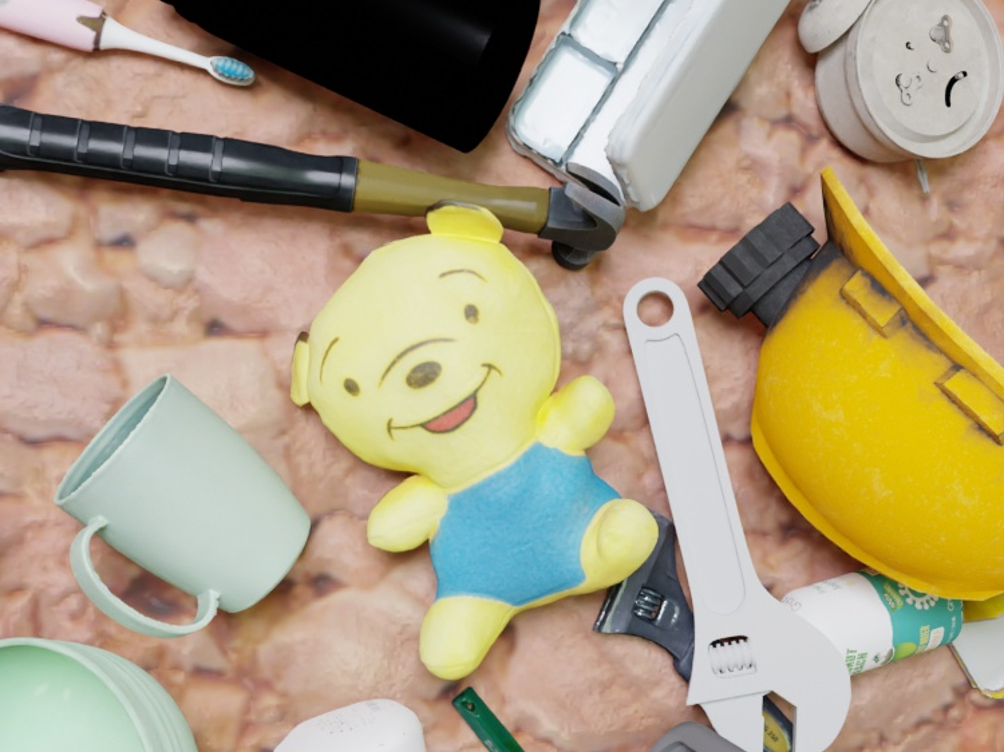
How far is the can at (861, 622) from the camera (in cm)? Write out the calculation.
Opposite edges: (782, 599), (962, 623)
Physical span: about 10.4 cm
Span in the image = sqrt((962 - 782)^2 + (623 - 599)^2) = 182 px
Focal length: about 1230 px
Distance from the camera = focal length * physical span / span in the image = 1230 * 10.4 / 182 = 70.3 cm
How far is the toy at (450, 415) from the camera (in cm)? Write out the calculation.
Opposite edges: (381, 245), (557, 600)
Physical span: about 20.4 cm
Span in the image = sqrt((557 - 381)^2 + (600 - 245)^2) = 396 px
Distance from the camera = focal length * physical span / span in the image = 1230 * 20.4 / 396 = 63.4 cm
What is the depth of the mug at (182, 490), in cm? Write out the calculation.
Opposite edges: (95, 435), (261, 601)
Physical span: about 11.4 cm
Span in the image = sqrt((261 - 95)^2 + (601 - 435)^2) = 235 px
Distance from the camera = focal length * physical span / span in the image = 1230 * 11.4 / 235 = 59.7 cm
